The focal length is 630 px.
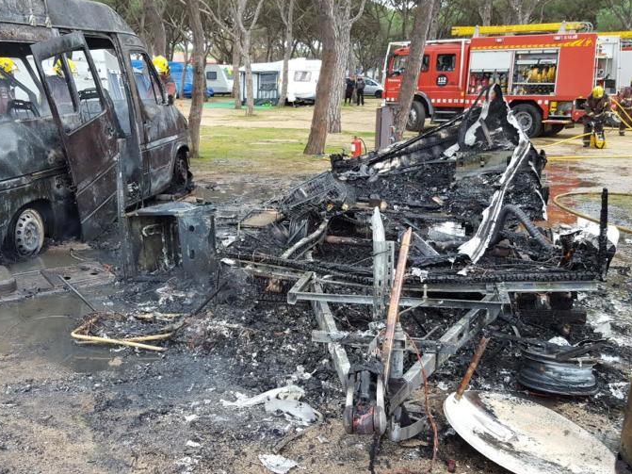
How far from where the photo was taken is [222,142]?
52.5 feet

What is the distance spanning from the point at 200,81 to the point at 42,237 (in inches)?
275

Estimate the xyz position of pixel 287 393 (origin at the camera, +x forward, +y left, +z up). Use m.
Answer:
(3.68, 0.17, -0.90)

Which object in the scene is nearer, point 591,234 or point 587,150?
point 591,234

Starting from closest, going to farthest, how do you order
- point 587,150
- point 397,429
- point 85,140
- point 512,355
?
point 397,429 → point 512,355 → point 85,140 → point 587,150

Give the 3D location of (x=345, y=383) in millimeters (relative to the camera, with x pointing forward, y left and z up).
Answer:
(2991, -134, -682)

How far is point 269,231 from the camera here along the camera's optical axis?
5945mm

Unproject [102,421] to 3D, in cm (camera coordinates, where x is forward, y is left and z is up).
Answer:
(338, 116, -100)

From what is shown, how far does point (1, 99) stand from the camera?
6.36m

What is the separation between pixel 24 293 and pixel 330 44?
9246 mm

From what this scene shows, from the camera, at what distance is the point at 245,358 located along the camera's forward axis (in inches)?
163

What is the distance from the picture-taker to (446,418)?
128 inches

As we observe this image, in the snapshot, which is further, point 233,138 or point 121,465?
point 233,138

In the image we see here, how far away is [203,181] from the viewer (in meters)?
10.6

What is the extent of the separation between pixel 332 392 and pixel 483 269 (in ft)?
4.23

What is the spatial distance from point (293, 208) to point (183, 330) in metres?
1.82

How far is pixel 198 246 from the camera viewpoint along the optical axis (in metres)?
5.31

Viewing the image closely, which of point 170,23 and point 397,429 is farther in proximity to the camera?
point 170,23

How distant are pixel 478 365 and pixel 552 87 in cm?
1583

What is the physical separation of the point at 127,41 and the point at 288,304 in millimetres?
4472

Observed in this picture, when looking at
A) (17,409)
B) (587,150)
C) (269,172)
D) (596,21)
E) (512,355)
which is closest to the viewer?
(17,409)

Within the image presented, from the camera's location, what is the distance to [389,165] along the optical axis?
734cm

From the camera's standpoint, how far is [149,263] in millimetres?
5550
